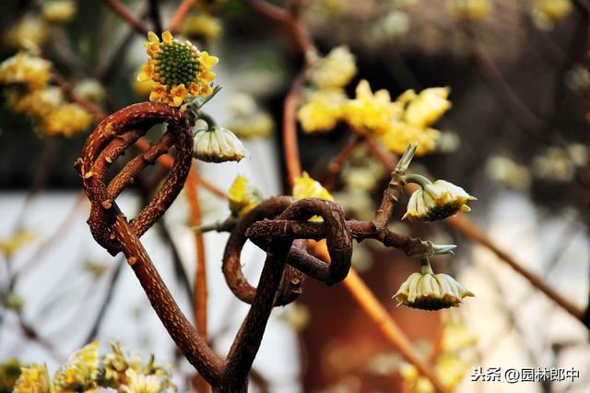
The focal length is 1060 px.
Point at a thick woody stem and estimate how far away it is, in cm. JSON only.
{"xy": [167, 304], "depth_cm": 46.0}
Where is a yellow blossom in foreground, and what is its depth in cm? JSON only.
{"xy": [176, 69], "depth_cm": 46.4}
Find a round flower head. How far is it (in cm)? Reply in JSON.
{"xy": [430, 291], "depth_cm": 46.4}
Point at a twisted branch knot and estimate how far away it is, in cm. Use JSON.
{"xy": [117, 147], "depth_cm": 45.4}
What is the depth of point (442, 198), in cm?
46.2
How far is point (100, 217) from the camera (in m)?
0.451
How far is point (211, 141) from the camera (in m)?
0.494
